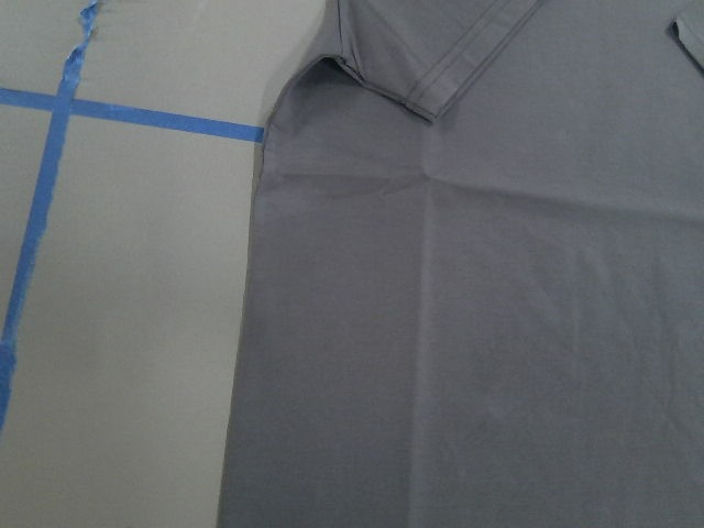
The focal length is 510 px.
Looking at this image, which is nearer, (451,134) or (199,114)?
(199,114)

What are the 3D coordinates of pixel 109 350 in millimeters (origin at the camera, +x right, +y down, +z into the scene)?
(-129, 44, 272)

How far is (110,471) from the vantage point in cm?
26.0

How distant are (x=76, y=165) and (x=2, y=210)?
0.045 m

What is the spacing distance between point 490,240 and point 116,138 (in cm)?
23.3

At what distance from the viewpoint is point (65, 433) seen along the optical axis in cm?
26.0

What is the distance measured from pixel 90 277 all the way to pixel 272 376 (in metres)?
0.112

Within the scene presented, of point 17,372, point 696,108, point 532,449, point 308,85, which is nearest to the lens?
point 17,372

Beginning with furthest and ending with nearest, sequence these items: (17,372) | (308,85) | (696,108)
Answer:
(696,108) > (308,85) > (17,372)

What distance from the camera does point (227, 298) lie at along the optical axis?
28.9 cm

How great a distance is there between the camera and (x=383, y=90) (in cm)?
33.5

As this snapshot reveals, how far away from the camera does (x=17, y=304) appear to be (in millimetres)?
268

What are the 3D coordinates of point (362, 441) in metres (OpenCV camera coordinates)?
(0.006, 0.098, 0.286)

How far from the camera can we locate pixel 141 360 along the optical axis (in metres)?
0.274

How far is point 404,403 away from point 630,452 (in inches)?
5.79

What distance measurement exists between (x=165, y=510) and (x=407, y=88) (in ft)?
0.940

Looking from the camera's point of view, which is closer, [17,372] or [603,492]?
[17,372]

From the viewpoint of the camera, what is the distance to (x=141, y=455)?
0.867ft

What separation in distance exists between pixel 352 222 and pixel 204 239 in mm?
88

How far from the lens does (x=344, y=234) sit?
0.308 metres

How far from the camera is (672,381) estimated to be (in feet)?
1.080

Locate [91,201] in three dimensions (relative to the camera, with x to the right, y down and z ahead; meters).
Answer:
(-0.146, -0.036, 0.286)
